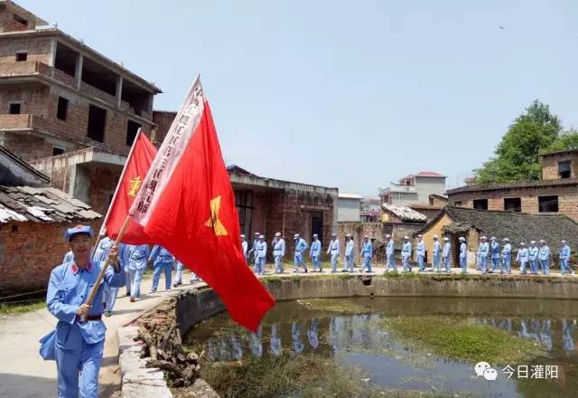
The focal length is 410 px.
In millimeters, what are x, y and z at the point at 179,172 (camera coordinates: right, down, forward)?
(-1203, -292, 4508)

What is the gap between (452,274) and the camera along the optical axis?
18.1m

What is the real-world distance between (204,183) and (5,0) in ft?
87.6

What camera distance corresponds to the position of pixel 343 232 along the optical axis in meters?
26.8

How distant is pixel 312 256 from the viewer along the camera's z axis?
18.0 m

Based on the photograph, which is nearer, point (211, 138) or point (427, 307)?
point (211, 138)

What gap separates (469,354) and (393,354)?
1.74m

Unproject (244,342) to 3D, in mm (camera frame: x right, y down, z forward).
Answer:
(-1047, 3351, 9625)

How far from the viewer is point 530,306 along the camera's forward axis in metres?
16.5

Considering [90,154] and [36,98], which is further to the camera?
[36,98]

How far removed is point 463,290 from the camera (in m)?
17.8

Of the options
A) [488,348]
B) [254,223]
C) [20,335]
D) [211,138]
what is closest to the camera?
[211,138]

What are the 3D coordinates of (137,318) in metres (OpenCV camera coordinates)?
(-2.85, 2.25, 7.74)

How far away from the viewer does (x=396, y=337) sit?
10.5 m

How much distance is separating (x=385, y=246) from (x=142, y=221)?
21279 millimetres

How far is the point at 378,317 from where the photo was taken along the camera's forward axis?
13.0m

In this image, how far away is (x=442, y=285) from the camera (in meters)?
17.7

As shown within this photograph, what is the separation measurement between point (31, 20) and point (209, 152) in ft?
93.9

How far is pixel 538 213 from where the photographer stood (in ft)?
96.2

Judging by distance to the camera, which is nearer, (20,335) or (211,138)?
(211,138)

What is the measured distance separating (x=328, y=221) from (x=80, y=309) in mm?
18469

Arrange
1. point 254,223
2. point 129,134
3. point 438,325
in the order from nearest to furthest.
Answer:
1. point 438,325
2. point 254,223
3. point 129,134

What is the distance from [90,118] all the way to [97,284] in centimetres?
2514
